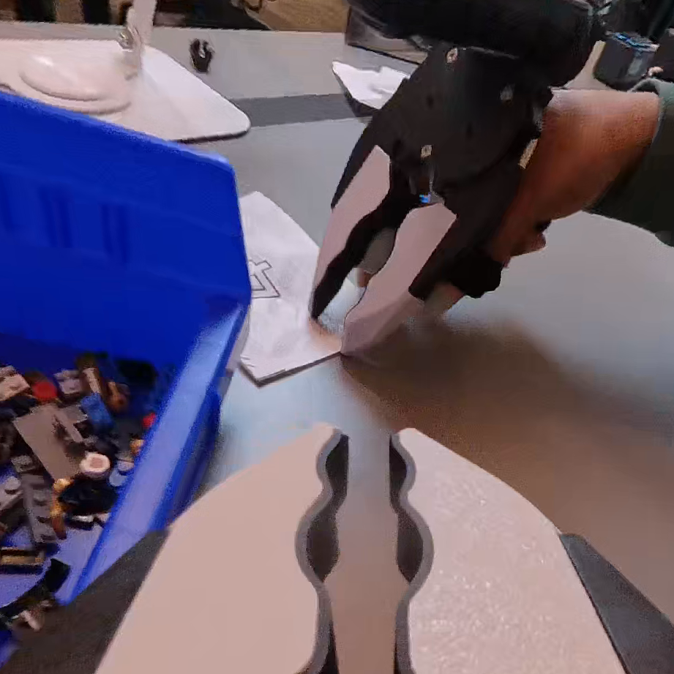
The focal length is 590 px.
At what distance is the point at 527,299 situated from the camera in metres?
0.429

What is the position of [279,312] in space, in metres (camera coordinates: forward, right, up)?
(0.355, -0.032, 0.010)

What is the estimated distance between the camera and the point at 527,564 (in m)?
0.081

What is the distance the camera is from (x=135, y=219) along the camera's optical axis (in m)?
0.260

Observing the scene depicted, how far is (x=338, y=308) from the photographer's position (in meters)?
0.368

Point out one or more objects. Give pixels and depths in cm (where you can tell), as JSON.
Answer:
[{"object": "smooth grey worktop", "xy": [621, 383], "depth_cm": 37.4}, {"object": "white wire book stand", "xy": [66, 72]}]

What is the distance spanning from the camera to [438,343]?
0.365 meters

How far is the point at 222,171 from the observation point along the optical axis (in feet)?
0.813

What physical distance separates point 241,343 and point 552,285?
0.276m

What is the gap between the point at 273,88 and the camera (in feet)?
2.021

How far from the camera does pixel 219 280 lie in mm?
269

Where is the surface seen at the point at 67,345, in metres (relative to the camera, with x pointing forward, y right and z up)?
(0.292, -0.125, -0.008)
